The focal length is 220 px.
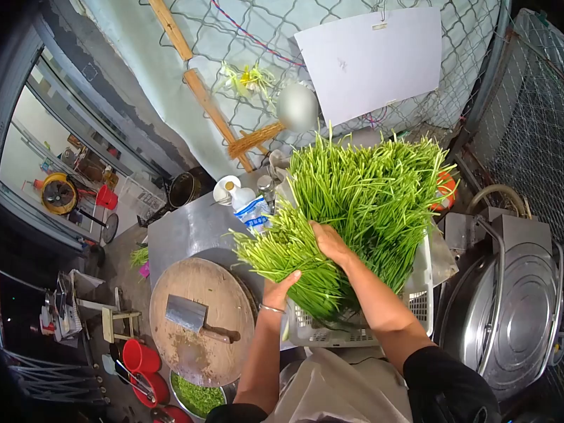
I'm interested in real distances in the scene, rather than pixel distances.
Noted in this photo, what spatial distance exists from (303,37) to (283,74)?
7.63 inches

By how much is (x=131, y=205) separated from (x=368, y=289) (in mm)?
2032

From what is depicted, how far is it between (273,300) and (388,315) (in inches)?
9.53

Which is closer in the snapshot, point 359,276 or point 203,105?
point 359,276

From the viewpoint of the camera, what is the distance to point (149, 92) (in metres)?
0.48

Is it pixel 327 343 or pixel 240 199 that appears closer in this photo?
pixel 327 343

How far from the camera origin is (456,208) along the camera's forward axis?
123.7 centimetres

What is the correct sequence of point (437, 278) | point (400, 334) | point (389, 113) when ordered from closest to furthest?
point (400, 334), point (437, 278), point (389, 113)

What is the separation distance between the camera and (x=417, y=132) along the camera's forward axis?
1124 mm

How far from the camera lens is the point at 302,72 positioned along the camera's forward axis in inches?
26.31

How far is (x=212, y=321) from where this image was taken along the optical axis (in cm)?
61.4

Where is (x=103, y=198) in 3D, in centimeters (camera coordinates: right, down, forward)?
(-210.8, -13.6, 192.5)

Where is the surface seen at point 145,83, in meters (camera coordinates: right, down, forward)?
(-0.403, -0.361, 0.455)

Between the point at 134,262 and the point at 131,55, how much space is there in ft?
5.32

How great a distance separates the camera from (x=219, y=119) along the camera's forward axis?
2.430 ft

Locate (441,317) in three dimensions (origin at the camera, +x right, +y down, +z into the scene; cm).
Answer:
(56.7, 39.3, 56.3)

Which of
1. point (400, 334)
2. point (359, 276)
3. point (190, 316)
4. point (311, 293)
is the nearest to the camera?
point (400, 334)

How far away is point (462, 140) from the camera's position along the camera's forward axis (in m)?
1.07

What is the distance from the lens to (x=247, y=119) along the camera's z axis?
2.630 feet

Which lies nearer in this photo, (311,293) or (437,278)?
(311,293)

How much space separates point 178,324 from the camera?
2.067 feet

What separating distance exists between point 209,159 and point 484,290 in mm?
1099

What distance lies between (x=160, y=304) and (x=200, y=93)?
2.514 feet
